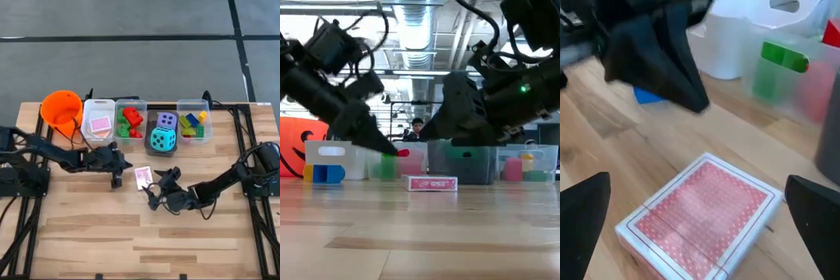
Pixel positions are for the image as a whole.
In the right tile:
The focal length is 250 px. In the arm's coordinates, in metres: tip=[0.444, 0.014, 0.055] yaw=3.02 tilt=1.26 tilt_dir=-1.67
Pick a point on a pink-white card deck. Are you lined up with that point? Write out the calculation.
Pink-white card deck: at (698, 213)
Going straight down, the gripper lands at: (700, 247)
Offset right in the image ≈ 0.000 m
Offset up in the image ≈ 0.022 m
Image right, in the arm's axes = (cos(yaw), sin(yaw)) = (cos(3.02), sin(3.02)) = (-0.993, 0.121)
Image up, in the arm's axes = (-sin(yaw), cos(yaw)) = (-0.121, -0.993)
Move = offset right · image right + offset up · image up = 0.000 · (-0.993, 0.121) + 0.022 · (-0.121, -0.993) = (-0.003, -0.022) m
New position = tip + move = (0.444, 0.014) + (-0.003, -0.022) = (0.441, -0.008) m
Length of the move = √((-0.003)² + (-0.022)²) = 0.022 m
Lined up (within 0.02 m)? 0.022 ≥ 0.02, so no
